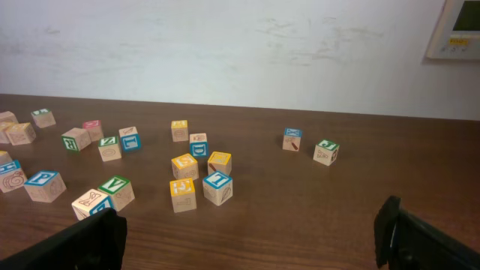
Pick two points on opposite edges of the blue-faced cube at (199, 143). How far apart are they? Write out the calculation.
Real size ≈ 4.1 cm
Edges: (199, 133), (199, 157)
Size in the image = 157 − 133 = 24 px
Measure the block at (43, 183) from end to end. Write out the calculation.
Real size ≈ 4.3 cm
Edges: (37, 173), (53, 199)
Size in the image = √((53 − 37)² + (199 − 173)²) = 31 px
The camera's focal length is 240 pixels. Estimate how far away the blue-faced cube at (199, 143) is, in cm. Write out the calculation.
Depth = focal length × real size ÷ size in the image = 240 × 4.1 ÷ 24 = 41.0 cm
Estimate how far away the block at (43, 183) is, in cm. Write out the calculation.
Depth = focal length × real size ÷ size in the image = 240 × 4.3 ÷ 31 = 33.3 cm
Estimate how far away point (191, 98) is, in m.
0.641
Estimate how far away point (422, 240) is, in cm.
7.0
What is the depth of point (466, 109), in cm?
57.5
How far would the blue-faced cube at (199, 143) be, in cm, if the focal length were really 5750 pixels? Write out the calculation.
Depth = focal length × real size ÷ size in the image = 5750 × 4.1 ÷ 24 = 982.3 cm
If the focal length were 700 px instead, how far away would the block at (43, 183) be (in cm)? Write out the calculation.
Depth = focal length × real size ÷ size in the image = 700 × 4.3 ÷ 31 = 97.1 cm
